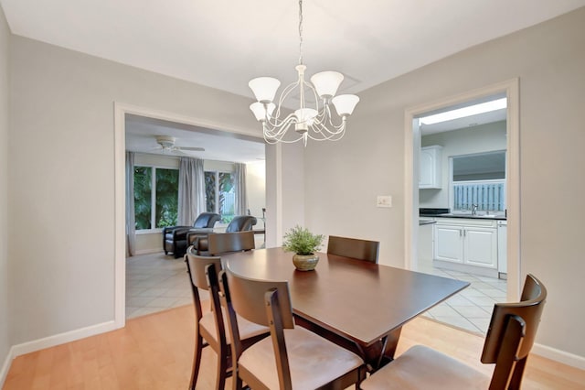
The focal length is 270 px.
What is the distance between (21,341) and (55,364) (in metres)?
0.40

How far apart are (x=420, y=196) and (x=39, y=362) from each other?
5851 millimetres

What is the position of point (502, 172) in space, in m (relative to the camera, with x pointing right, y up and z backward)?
(3.70, 0.39, -4.72)

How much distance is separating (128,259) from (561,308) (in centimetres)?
637

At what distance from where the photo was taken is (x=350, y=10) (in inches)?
71.6

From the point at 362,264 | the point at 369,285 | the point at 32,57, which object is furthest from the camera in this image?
the point at 32,57

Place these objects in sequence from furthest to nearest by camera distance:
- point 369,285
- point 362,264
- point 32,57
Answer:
point 32,57 > point 362,264 > point 369,285

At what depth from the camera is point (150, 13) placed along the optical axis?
6.06 ft

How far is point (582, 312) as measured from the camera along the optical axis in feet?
5.92

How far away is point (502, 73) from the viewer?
2.13 meters

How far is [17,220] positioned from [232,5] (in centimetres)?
226

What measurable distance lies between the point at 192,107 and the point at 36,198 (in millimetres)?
1566

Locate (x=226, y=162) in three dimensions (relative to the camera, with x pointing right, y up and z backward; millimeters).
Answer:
(-1965, 962, -7934)

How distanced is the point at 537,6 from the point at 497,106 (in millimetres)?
2053

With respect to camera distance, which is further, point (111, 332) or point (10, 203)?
point (111, 332)

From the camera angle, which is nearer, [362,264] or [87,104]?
[362,264]

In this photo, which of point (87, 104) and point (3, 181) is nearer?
point (3, 181)

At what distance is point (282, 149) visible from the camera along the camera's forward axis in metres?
3.69

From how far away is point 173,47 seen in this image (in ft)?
7.41

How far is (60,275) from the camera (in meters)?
2.21

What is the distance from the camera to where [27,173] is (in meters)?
2.10

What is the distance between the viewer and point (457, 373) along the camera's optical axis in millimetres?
1053

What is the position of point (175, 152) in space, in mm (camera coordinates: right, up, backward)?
(-2744, 1001, -6301)
